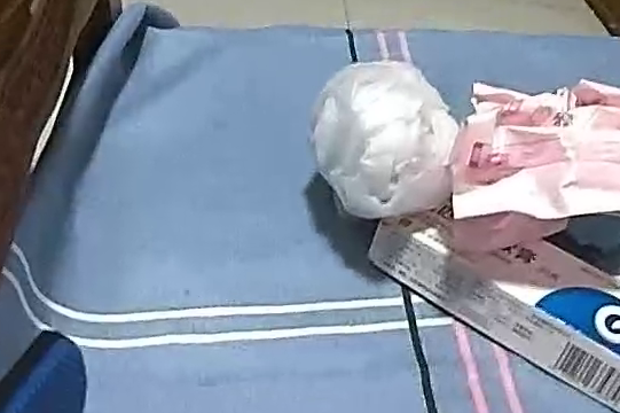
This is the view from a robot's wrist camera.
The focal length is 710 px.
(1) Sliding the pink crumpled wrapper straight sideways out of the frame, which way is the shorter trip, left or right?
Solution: Right.
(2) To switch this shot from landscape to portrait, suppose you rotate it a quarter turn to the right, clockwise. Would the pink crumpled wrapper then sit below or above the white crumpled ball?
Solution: Below.
